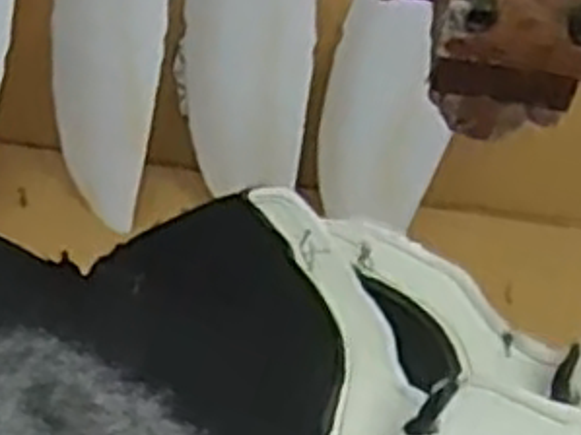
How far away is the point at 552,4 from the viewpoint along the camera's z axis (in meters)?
0.24

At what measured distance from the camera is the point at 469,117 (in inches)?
10.97

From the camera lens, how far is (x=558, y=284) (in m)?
0.63

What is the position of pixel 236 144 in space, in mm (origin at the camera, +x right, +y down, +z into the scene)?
(-30, -39, 616)

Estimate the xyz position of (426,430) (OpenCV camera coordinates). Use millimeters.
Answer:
(44, 70, 380)

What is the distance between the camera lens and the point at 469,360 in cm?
44.9

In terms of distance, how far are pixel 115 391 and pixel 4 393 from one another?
0.04 m

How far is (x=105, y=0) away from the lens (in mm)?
594

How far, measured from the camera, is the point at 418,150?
23.41 inches

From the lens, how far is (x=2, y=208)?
0.63 m

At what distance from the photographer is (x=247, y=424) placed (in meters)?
0.38

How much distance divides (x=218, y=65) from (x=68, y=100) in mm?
86

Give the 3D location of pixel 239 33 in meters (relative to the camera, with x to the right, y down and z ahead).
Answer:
(-0.027, -0.095, 0.599)

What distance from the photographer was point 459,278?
0.48 m
